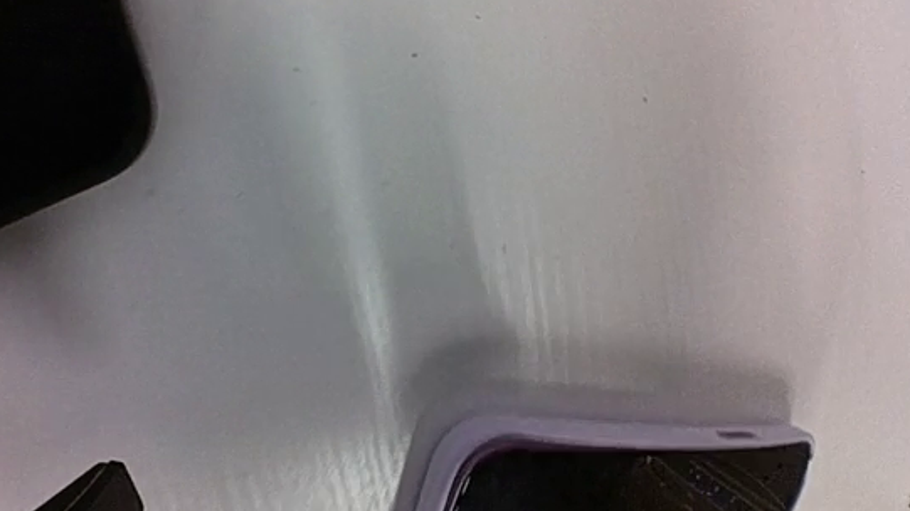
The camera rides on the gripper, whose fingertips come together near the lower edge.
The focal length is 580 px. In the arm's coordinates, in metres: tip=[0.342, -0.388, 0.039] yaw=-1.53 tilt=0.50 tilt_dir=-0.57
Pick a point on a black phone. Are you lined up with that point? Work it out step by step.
Black phone: pixel (2, 94)
Going straight down, the gripper lands at: (335, 437)
Offset right in the image ≈ -0.069 m
Offset up in the image ≈ 0.076 m
Image right, in the arm's axes = (cos(yaw), sin(yaw)) = (cos(-1.53), sin(-1.53)) = (0.041, -0.999)
Image up, in the arm's axes = (-sin(yaw), cos(yaw)) = (0.999, 0.041)
Move = offset right × image right + offset up × image up = -0.069 × (0.041, -0.999) + 0.076 × (0.999, 0.041) = (0.073, 0.072) m
Target = tip + move = (0.342, -0.388) + (0.073, 0.072) = (0.415, -0.316) m
Length of the move = √(0.073² + 0.072²) = 0.103 m
Lined up (within 0.02 m)? 0.103 ≥ 0.02, so no
